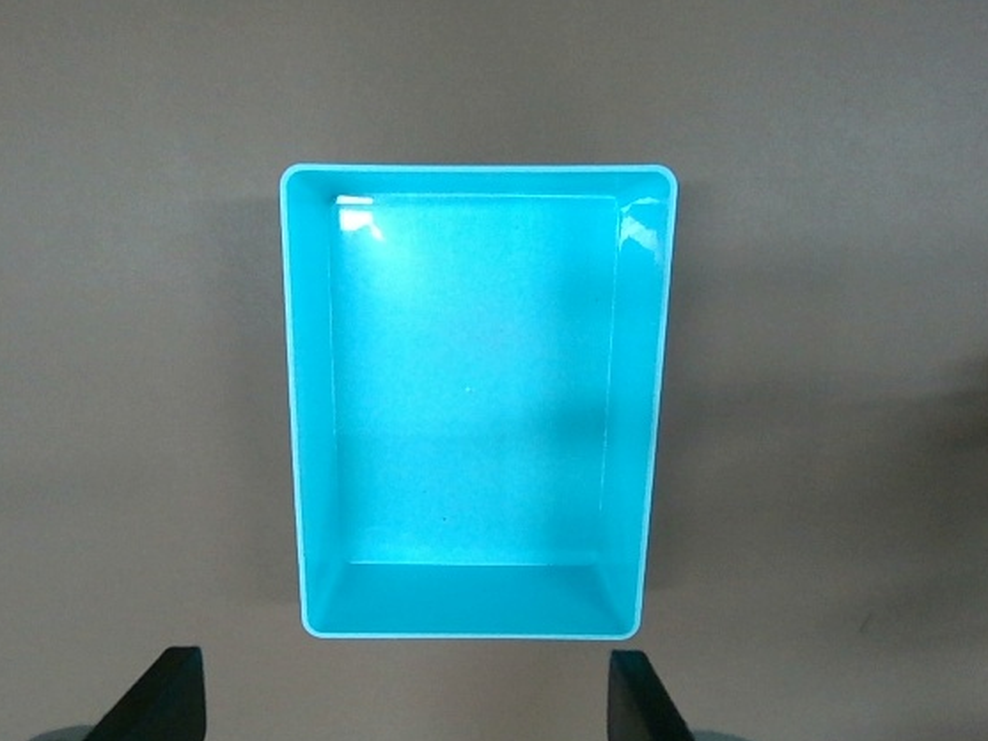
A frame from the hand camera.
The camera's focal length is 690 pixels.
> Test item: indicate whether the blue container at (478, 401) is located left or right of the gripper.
right
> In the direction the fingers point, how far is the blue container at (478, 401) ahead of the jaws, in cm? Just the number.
39.3
